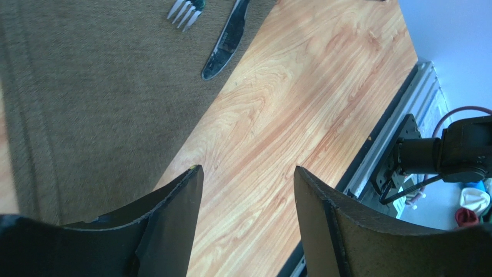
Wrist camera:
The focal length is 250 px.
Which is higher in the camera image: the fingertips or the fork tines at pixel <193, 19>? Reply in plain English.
The fork tines at pixel <193, 19> is higher in the camera image.
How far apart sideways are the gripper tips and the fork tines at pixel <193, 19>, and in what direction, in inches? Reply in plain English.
The lateral move that lines the hand up with the fork tines at pixel <193, 19> is 2.1 in to the left.
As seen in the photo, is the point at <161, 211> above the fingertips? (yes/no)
No.
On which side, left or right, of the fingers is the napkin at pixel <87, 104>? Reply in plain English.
Horizontally, the napkin at pixel <87, 104> is offset from the gripper to the left.
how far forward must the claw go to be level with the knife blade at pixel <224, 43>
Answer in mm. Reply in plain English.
The remaining forward travel before the fingers are even with the knife blade at pixel <224, 43> is 158 mm.
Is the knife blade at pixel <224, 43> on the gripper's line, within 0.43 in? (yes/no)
No.
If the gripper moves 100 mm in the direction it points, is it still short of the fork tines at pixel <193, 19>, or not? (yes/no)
Yes.
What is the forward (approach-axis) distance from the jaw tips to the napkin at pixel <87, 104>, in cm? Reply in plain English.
The fingertips would come level with the napkin at pixel <87, 104> after a forward move of 5.7 cm.
